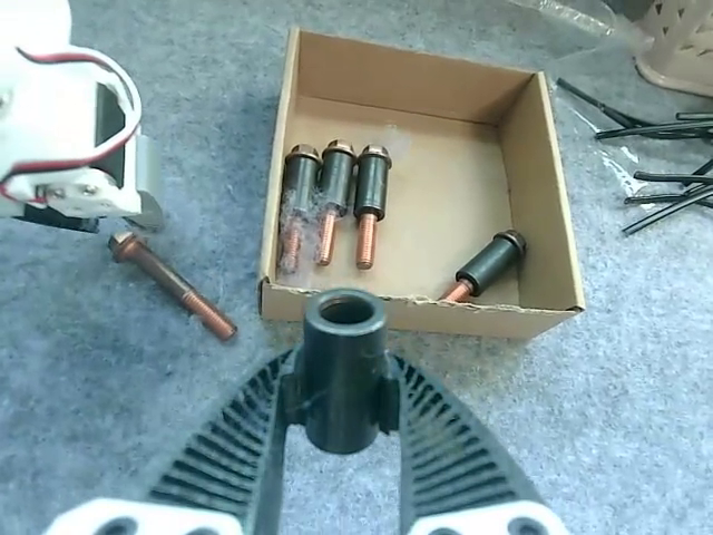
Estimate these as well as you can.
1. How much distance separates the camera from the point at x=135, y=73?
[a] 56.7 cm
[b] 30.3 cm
b
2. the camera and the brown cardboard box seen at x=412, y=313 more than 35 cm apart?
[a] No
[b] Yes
a
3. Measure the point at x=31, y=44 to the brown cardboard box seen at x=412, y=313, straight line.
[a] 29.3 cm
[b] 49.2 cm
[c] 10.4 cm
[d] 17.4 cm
d
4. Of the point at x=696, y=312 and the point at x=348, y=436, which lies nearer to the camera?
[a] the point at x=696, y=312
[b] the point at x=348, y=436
b
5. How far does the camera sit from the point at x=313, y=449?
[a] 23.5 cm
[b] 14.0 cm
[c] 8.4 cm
a
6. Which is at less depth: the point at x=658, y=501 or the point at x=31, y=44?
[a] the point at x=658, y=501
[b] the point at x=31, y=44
b
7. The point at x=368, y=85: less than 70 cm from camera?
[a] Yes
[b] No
a
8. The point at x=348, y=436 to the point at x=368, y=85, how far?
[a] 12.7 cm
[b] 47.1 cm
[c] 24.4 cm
c
